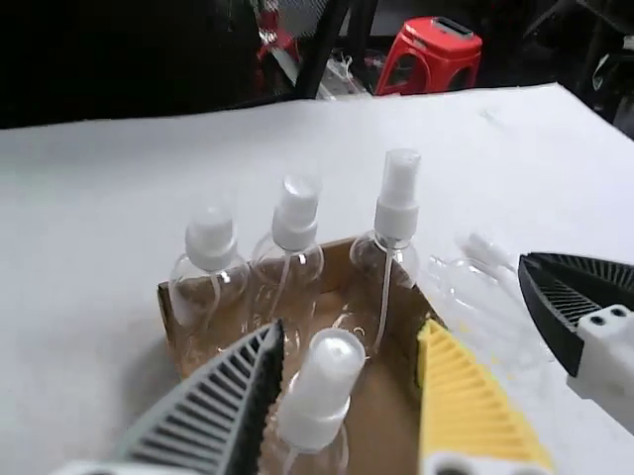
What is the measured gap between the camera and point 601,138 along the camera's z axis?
0.51m

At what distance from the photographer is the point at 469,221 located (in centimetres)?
39.4

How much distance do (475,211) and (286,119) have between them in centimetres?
21.0

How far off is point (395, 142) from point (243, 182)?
16.7 cm

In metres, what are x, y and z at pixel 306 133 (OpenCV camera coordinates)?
(-0.009, -0.108, 0.453)

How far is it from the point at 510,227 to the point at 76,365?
1.149ft

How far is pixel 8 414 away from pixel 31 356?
3.7 centimetres

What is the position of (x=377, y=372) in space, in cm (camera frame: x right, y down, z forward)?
(4.1, 8.6, 28.9)

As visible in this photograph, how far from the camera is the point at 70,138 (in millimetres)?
421

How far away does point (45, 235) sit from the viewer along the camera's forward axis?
0.34 m

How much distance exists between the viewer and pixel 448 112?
50.7 centimetres

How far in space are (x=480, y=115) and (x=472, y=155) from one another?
0.08m

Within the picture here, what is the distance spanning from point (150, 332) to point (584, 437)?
28.4cm

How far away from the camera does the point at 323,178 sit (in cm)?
41.3

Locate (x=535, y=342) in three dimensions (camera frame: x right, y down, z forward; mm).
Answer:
(158, 74, 322)

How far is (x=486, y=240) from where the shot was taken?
1.247 feet

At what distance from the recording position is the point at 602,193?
44.1 cm

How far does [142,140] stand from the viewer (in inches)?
16.63

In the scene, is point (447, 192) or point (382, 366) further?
point (447, 192)

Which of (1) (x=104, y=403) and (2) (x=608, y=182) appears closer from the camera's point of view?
(1) (x=104, y=403)
